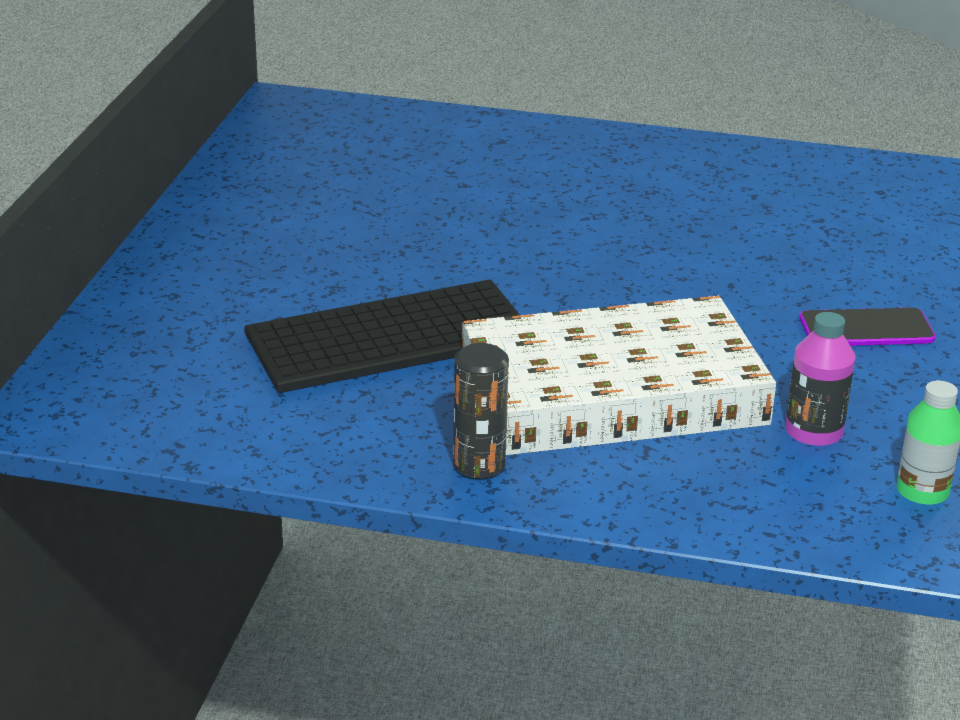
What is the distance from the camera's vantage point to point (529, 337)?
1899mm

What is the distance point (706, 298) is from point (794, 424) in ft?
0.685

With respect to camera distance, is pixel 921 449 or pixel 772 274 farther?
pixel 772 274

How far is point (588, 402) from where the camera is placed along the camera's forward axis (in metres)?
1.795

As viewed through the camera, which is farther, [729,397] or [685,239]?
[685,239]

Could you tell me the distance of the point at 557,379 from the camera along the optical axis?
6.005 feet

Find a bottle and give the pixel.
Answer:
(930, 446)

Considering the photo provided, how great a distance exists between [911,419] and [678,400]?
23.7cm

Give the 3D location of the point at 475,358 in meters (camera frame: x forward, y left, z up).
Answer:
(1.714, 0.004, 0.001)

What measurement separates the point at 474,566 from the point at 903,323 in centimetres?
119.1

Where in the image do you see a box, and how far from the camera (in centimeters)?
[626,373], 184.2 centimeters

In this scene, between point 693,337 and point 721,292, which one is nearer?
point 693,337

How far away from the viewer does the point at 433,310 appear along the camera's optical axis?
2.016m

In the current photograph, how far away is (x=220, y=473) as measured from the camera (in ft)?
5.819

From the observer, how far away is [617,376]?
1837 mm

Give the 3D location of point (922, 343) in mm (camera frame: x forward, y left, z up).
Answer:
(2004, -502, 19)

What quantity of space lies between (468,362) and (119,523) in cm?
76.9

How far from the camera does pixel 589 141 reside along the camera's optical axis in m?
2.439

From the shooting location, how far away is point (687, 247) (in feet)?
7.177
